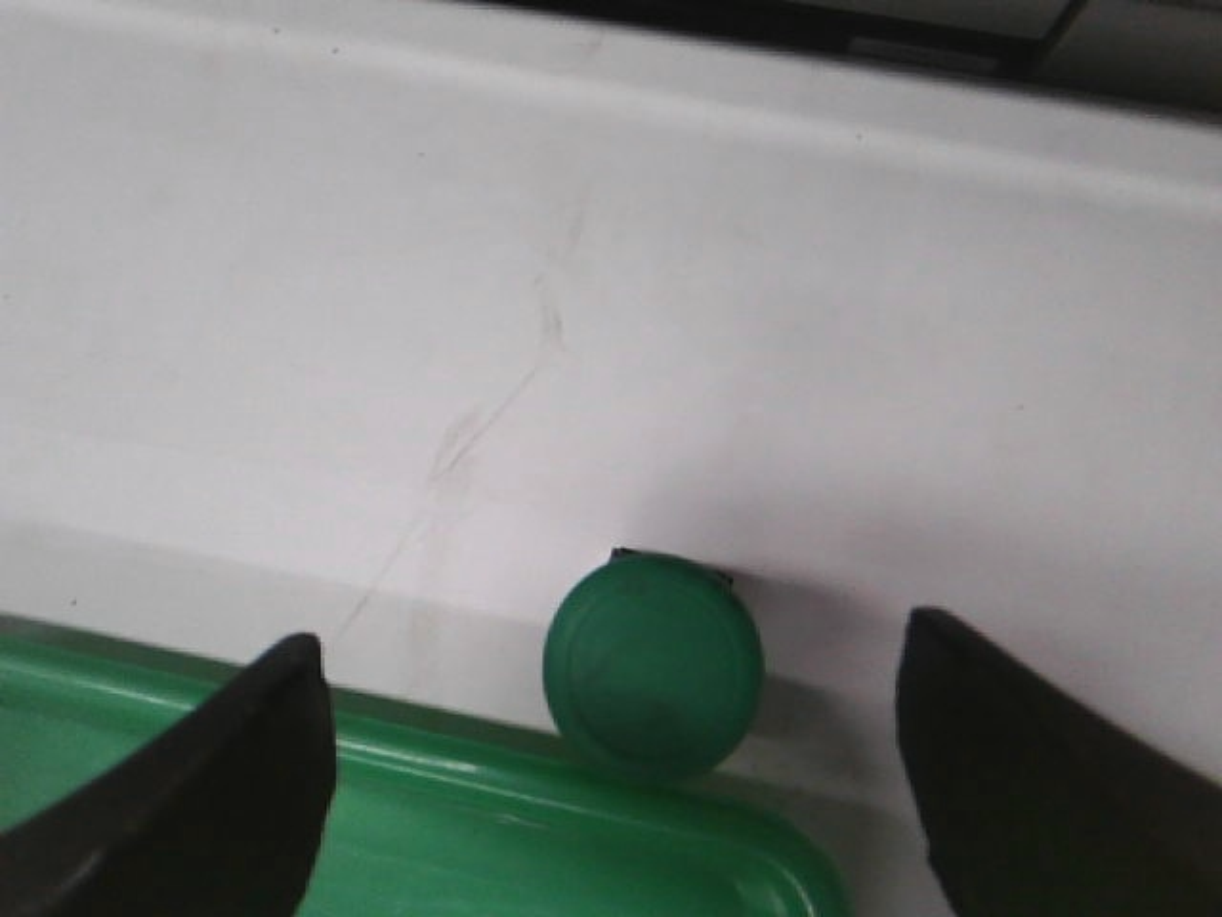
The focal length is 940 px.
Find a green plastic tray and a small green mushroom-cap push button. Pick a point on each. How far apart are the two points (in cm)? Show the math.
Green plastic tray: at (455, 826), depth ≈ 23.1 cm
Small green mushroom-cap push button: at (652, 654), depth ≈ 16.3 cm
Difference in the image plane ≈ 7.3 cm
Depth difference = 23.1 − 16.3 = 6.8 cm
Straight-line distance = √(difference in the image plane² + depth difference²) = √(7.3² + 6.8²) = 10.0 cm
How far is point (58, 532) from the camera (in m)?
0.247
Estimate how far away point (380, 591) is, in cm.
24.1
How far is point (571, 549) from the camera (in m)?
0.241
